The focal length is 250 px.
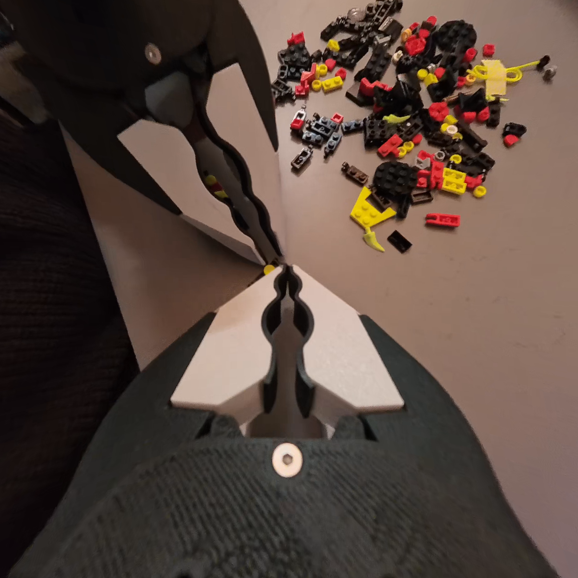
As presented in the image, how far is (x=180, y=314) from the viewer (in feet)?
0.577

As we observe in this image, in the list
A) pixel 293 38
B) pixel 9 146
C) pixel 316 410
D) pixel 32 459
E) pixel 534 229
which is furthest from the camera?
pixel 293 38

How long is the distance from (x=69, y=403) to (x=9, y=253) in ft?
0.279

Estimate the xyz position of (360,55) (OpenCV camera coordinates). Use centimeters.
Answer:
(6.1, -19.7, 20.9)

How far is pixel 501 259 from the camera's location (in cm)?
17.7

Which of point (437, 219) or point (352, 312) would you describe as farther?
point (437, 219)

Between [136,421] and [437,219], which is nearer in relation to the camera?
[136,421]

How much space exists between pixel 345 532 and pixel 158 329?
0.167m

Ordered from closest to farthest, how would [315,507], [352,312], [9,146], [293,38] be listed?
[315,507]
[352,312]
[9,146]
[293,38]

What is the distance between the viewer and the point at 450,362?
0.166 m

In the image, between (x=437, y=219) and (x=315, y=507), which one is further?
(x=437, y=219)

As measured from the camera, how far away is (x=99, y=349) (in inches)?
6.16

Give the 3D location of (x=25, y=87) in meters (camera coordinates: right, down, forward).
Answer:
(-1.055, -0.808, 0.995)

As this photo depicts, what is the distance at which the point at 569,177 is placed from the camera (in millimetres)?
186

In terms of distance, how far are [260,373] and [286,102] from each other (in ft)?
0.732

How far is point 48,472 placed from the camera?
0.125 metres

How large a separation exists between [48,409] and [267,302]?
5.35 inches

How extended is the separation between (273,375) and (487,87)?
0.919 feet

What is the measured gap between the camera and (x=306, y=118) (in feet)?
0.662

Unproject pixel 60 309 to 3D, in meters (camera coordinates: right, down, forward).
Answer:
(-0.128, 0.012, 0.139)

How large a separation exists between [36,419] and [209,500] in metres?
0.146

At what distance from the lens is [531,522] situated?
148 millimetres

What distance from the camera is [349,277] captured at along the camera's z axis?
0.178 m
